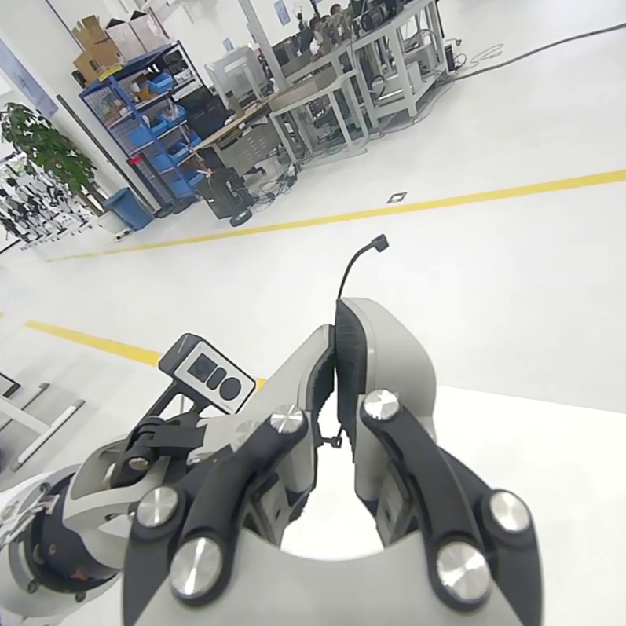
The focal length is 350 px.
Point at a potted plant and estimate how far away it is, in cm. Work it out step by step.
Location: (25, 130)
Edges: (43, 171), (70, 140)
Apparent size = √((70 - 43)² + (171 - 140)²) = 41 px
Actual size ≈ 53.0 cm
Depth = focal length · actual size / apparent size = 350 · 53.0 / 41 = 452.4 cm
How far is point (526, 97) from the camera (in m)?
2.701
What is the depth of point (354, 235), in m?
2.358
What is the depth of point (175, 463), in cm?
16.0
